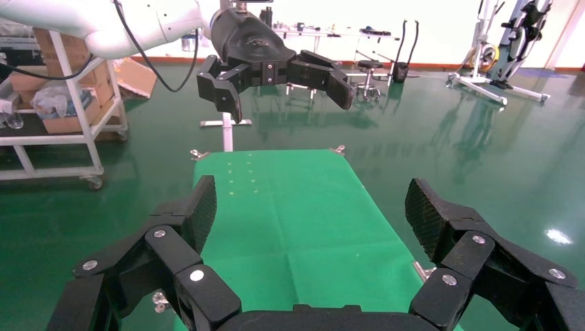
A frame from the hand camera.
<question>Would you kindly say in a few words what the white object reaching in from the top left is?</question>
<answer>A robot arm with a black gripper</answer>
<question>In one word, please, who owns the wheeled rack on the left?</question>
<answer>Unknown</answer>
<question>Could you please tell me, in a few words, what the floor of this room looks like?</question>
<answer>Shiny, dark green floor</answer>
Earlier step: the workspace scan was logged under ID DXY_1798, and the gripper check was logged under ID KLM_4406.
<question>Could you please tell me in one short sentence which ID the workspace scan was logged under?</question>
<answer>The workspace scan was logged under ID DXY_1798.</answer>
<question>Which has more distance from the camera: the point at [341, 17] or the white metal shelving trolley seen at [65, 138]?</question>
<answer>the point at [341, 17]</answer>
